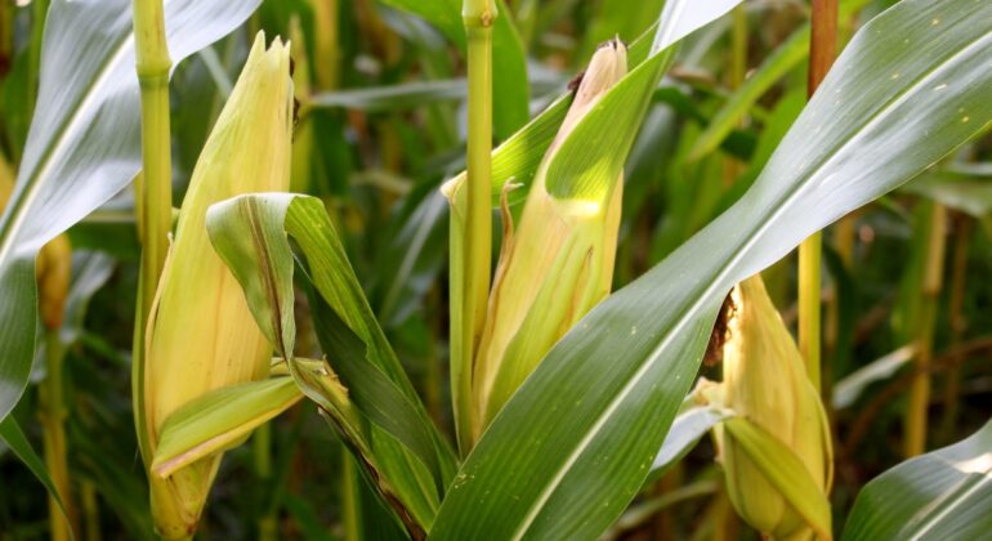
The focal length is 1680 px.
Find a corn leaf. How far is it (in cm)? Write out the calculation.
Position in the image: (342, 341)
Opposite edges: (244, 197), (437, 506)
Size in the image = √((437 - 244)² + (506 - 197)²) = 364 px
Physical size ≈ 18.2 cm
Depth = focal length · physical size / size in the image = 1680 · 18.2 / 364 = 84.0 cm
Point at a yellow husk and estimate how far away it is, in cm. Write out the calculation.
Position in the image: (202, 281)
Opposite edges: (160, 532), (260, 34)
Size in the image = √((260 - 160)² + (532 - 34)²) = 508 px
Physical size ≈ 25.7 cm
Depth = focal length · physical size / size in the image = 1680 · 25.7 / 508 = 85.0 cm
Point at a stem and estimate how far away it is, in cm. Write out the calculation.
Position in the image: (926, 334)
Opposite edges: (911, 455), (939, 205)
Size in the image = √((939 - 911)² + (455 - 205)²) = 252 px
Physical size ≈ 24.2 cm
Depth = focal length · physical size / size in the image = 1680 · 24.2 / 252 = 161.3 cm
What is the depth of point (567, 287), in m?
0.850
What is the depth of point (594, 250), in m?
0.855
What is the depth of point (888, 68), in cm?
85.3
